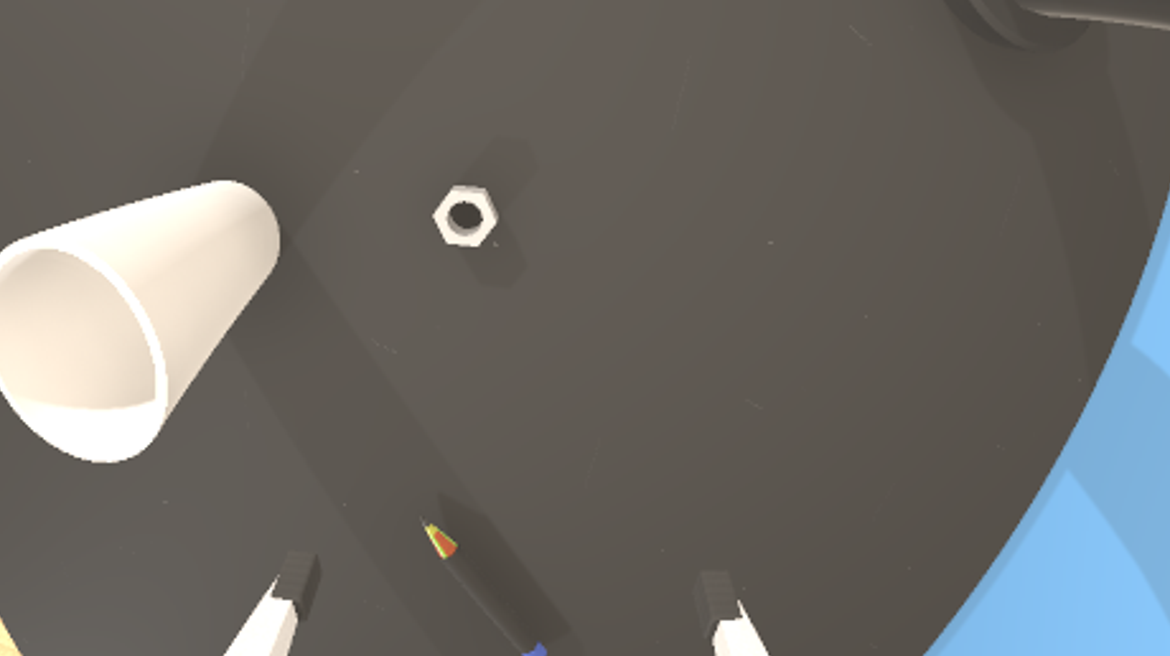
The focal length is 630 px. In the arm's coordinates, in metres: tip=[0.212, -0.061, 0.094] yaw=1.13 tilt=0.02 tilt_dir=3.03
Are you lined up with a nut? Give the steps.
Nut: at (454, 227)
Where the gripper would land: (521, 334)
Error right in the picture ~ -0.026 m
Error up in the picture ~ 0.043 m
Picture right, in the arm's axes = (cos(yaw), sin(yaw)) = (cos(1.13), sin(1.13)) = (0.427, 0.904)
Picture up, in the arm's axes = (-sin(yaw), cos(yaw)) = (-0.904, 0.427)
Move = error right * picture right + error up * picture up = -0.026 * (0.427, 0.904) + 0.043 * (-0.904, 0.427) = (-0.050, -0.005) m
Goal = tip + move = (0.212, -0.061) + (-0.050, -0.005) = (0.162, -0.066) m
Distance to move = sqrt((-0.050)**2 + (-0.005)**2) = 0.050 m
Lined up (within 0.02 m)? 0.050 >= 0.02, so no
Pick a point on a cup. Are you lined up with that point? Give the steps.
Cup: at (92, 334)
Where the gripper would land: (521, 334)
Error right in the picture ~ -0.141 m
Error up in the picture ~ 0.026 m
Picture right, in the arm's axes = (cos(yaw), sin(yaw)) = (cos(1.13), sin(1.13)) = (0.427, 0.904)
Picture up, in the arm's axes = (-sin(yaw), cos(yaw)) = (-0.904, 0.427)
Move = error right * picture right + error up * picture up = -0.141 * (0.427, 0.904) + 0.026 * (-0.904, 0.427) = (-0.084, -0.116) m
Goal = tip + move = (0.212, -0.061) + (-0.084, -0.116) = (0.128, -0.177) m
Distance to move = sqrt((-0.084)**2 + (-0.116)**2) = 0.143 m
Lined up (within 0.02 m)? 0.143 >= 0.02, so no
